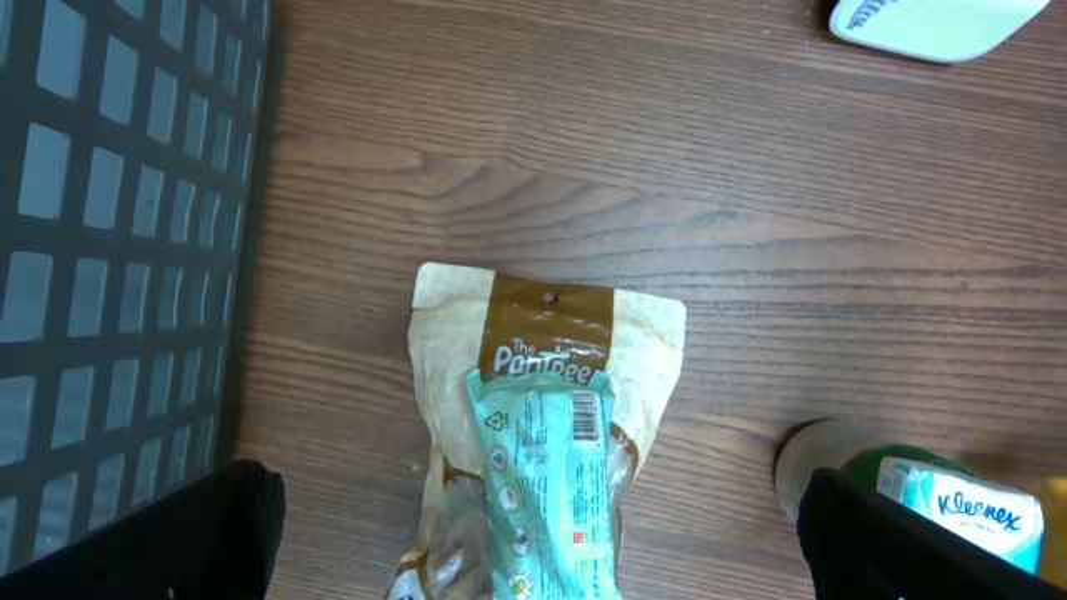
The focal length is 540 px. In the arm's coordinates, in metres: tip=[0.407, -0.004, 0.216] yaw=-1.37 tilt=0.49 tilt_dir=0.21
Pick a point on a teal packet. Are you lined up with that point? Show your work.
Teal packet: at (542, 415)
Where the gripper would land: (534, 380)
Error right in the picture ≈ 0.004 m
Error up in the picture ≈ -0.016 m
Picture right, in the arm's axes = (cos(yaw), sin(yaw)) = (cos(-1.37), sin(-1.37)) = (0.199, -0.980)
Picture up, in the arm's axes = (-sin(yaw), cos(yaw)) = (0.980, 0.199)
Move = error right × picture right + error up × picture up = 0.004 × (0.199, -0.980) + (-0.016) × (0.980, 0.199) = (-0.015, -0.007) m
New position = tip + move = (0.407, -0.004) + (-0.015, -0.007) = (0.392, -0.011) m
Length of the move = √((-0.015)² + (-0.007)²) = 0.017 m
Lined up (within 0.02 m)? 0.017 < 0.02, so yes
